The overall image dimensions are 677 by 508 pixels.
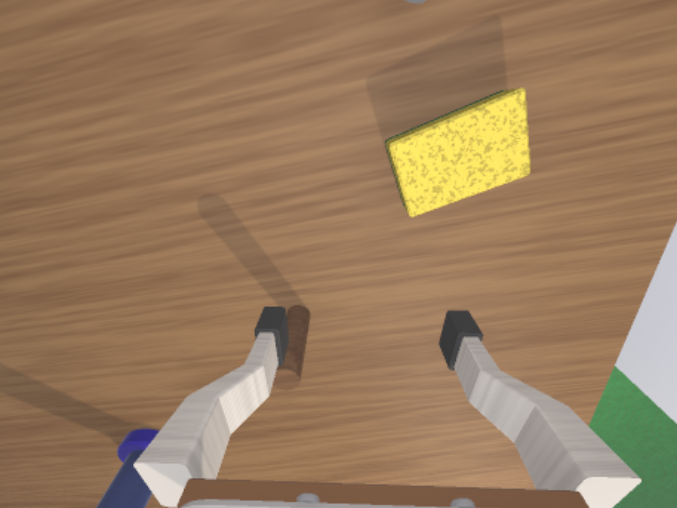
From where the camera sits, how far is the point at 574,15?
0.173m

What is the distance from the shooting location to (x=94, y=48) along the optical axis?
0.184 metres

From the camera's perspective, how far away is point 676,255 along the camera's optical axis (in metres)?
0.522

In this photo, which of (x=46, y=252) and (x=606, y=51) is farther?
(x=46, y=252)

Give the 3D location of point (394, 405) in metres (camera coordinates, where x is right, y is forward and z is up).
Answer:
(0.077, 0.359, -0.204)

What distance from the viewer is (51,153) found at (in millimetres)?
216

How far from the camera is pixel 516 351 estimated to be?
309 mm

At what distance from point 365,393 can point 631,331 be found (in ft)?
2.354

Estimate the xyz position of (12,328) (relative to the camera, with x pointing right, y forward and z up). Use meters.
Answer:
(-0.367, 0.304, -0.085)

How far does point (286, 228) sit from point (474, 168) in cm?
15.5

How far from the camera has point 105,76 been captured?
19.1 cm

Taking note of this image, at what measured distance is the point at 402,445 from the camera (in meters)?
0.405

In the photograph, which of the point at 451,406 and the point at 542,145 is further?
the point at 451,406

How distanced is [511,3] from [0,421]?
75.5 centimetres

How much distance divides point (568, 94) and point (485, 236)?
0.370ft

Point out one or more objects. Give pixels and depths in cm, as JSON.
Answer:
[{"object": "cylinder", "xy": [295, 348], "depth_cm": 23.2}, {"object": "sponge", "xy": [462, 151], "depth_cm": 18.6}]

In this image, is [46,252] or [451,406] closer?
[46,252]

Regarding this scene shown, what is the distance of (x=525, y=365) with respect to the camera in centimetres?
31.9
